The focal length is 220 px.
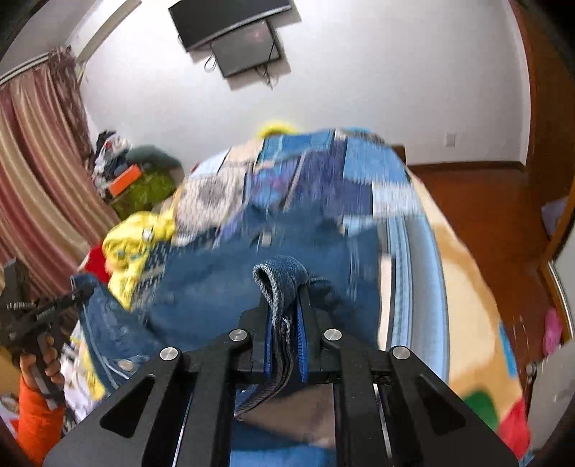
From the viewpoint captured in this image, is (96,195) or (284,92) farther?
(96,195)

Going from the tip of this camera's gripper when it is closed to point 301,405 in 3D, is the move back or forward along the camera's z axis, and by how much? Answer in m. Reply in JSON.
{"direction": "forward", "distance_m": 0.076}

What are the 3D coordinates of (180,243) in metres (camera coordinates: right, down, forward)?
(-0.302, 0.014, 0.622)

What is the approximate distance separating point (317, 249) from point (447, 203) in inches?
49.62

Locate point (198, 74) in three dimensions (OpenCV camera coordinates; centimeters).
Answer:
(-57.2, -115.3, 115.9)

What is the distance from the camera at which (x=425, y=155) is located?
1277 mm

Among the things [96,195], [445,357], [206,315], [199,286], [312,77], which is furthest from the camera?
[96,195]

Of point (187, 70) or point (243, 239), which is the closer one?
point (243, 239)

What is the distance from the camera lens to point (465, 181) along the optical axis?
1186 mm

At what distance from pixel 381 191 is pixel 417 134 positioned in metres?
1.118

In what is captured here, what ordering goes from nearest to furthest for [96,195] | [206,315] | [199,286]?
[206,315], [199,286], [96,195]

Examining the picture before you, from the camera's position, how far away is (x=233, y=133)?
146.7cm

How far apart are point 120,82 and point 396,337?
91.51 inches

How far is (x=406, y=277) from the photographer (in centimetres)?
29.7

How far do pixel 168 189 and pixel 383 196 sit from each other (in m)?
1.718

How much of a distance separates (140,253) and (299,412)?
603mm

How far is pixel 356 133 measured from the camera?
730 millimetres

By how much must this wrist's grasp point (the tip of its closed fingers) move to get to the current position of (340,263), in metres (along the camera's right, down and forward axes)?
(0.092, 0.001, 0.204)

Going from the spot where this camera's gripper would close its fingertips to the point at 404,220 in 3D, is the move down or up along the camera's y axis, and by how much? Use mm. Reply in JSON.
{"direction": "up", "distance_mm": 76}

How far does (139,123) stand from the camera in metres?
1.447

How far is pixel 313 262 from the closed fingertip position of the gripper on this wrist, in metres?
0.222

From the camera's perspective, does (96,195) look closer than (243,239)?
No

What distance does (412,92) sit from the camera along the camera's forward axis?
101.2cm

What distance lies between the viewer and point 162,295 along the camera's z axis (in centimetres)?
42.6

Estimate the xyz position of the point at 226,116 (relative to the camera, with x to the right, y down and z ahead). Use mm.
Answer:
(-382, -869, 1377)

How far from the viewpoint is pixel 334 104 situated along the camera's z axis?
3.975ft

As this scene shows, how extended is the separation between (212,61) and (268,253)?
1475mm
